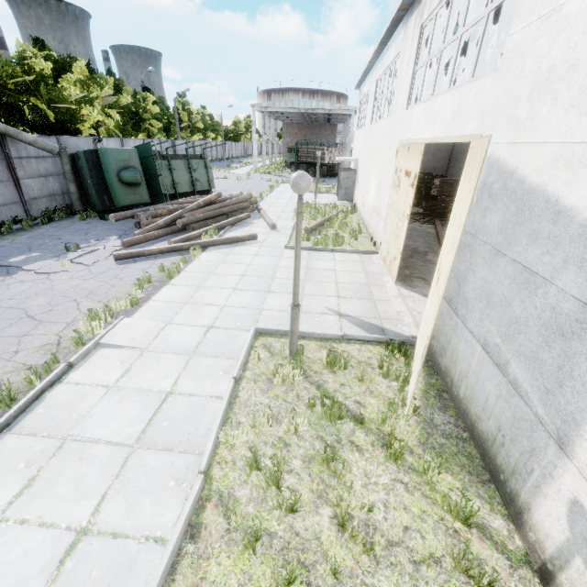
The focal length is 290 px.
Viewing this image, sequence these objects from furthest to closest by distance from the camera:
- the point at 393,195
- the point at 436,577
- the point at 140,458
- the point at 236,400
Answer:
1. the point at 393,195
2. the point at 236,400
3. the point at 140,458
4. the point at 436,577

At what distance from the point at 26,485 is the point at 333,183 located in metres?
32.2

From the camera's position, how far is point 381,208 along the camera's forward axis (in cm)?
1196

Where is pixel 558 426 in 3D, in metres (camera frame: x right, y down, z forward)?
(2.62, 1.32, 2.91)

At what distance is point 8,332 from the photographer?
629 centimetres

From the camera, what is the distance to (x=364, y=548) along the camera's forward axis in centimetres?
312

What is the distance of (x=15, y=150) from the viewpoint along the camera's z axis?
43.8 feet

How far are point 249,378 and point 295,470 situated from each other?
6.15 feet

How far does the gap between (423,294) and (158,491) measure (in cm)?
763

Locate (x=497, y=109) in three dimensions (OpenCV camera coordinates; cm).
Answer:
(301, -272, 434)

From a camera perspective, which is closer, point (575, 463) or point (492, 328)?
point (575, 463)

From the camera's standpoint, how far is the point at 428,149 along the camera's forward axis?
2472 centimetres

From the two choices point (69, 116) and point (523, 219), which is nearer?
point (523, 219)

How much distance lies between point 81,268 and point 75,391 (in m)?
6.08

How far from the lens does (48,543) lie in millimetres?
3078

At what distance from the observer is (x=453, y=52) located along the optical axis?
15391 millimetres

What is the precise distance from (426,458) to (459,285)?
2803 millimetres

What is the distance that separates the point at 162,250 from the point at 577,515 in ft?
37.7

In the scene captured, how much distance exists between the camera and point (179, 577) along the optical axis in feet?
9.44

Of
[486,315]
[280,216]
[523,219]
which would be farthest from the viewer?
[280,216]

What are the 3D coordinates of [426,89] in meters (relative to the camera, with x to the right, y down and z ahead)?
(10.42, -15.94, 22.92)

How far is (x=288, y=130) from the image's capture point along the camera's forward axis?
5781 cm

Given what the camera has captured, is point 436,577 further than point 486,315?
No
